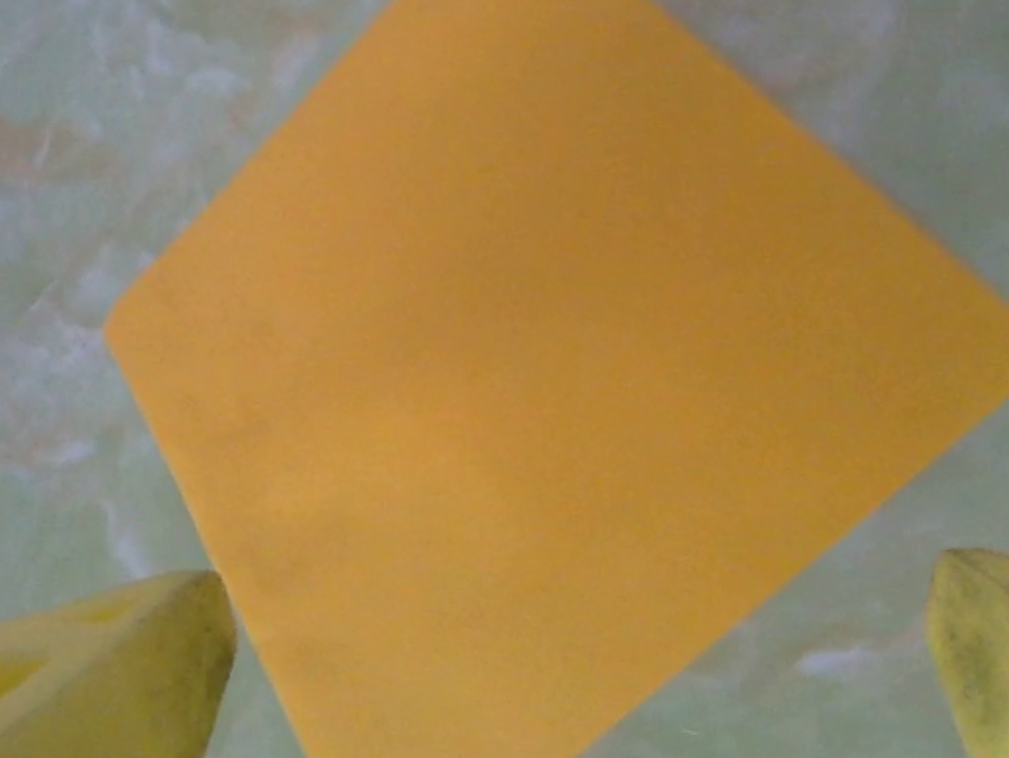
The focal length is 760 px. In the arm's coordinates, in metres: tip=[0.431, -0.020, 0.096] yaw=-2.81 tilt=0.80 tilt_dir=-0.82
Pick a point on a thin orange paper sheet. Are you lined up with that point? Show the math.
Thin orange paper sheet: pixel (542, 347)
Going straight down, the gripper lands at: (725, 559)
Gap right in the picture ≈ -0.042 m
Gap up in the picture ≈ 0.051 m
Picture right, in the arm's axes = (cos(yaw), sin(yaw)) = (cos(-2.81), sin(-2.81)) = (-0.946, -0.326)
Picture up, in the arm's axes = (-sin(yaw), cos(yaw)) = (0.326, -0.946)
Move = gap right × picture right + gap up × picture up = -0.042 × (-0.946, -0.326) + 0.051 × (0.326, -0.946) = (0.056, -0.035) m
Goal = tip + move = (0.431, -0.020) + (0.056, -0.035) = (0.487, -0.055) m
Distance to move = √(0.056² + (-0.035)²) = 0.066 m
Lined up (within 0.02 m)? 0.066 ≥ 0.02, so no
